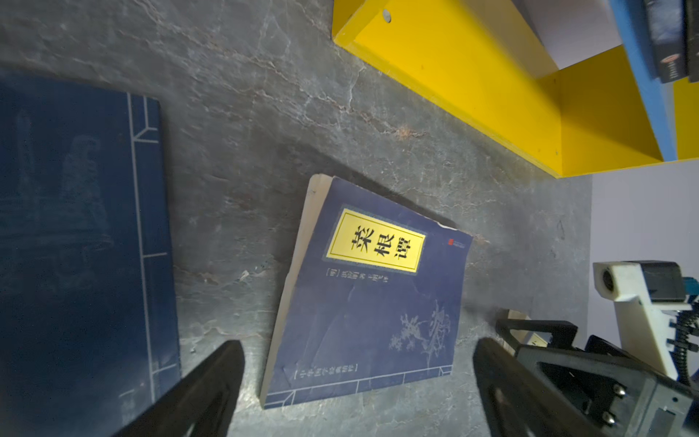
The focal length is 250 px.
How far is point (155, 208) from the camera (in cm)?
11.4
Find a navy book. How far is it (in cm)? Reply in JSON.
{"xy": [367, 325], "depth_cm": 18.1}
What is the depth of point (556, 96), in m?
0.46
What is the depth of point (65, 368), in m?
0.09
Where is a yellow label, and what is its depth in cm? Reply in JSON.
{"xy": [370, 241], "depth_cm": 17.0}
